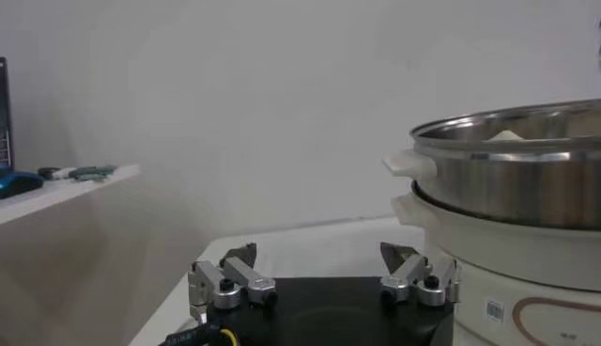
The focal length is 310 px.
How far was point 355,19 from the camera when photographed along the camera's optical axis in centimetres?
61.1

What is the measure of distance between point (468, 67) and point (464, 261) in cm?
45.5

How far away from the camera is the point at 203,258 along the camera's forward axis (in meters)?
0.648

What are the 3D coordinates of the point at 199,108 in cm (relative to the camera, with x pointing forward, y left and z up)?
(67.9, 22.9, 14.8)

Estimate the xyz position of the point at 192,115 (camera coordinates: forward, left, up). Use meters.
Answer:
(0.684, 0.245, 0.135)

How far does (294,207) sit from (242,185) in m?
0.130

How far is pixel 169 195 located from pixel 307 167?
0.337 metres

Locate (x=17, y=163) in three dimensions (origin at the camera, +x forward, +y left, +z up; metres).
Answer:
(0.739, 0.692, 0.031)

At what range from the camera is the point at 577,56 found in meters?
0.596

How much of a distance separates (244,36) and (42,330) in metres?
0.965

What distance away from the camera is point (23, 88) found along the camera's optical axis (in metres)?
0.696

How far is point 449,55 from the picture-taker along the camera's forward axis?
61.3 cm

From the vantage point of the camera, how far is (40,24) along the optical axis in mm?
660

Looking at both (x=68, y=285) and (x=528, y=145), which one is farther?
(x=68, y=285)

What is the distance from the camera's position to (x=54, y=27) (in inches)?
25.98

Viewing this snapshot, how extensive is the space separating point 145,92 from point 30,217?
1.485 feet

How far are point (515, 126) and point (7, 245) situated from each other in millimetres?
1168

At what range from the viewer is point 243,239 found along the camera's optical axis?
70.7cm

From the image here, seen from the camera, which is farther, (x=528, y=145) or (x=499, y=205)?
(x=499, y=205)

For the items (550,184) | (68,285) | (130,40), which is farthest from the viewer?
(68,285)

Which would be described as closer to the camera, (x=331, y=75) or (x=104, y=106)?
(x=331, y=75)

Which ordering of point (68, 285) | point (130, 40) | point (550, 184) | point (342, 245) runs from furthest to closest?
point (68, 285), point (130, 40), point (342, 245), point (550, 184)

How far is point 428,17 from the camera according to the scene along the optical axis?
0.599 metres
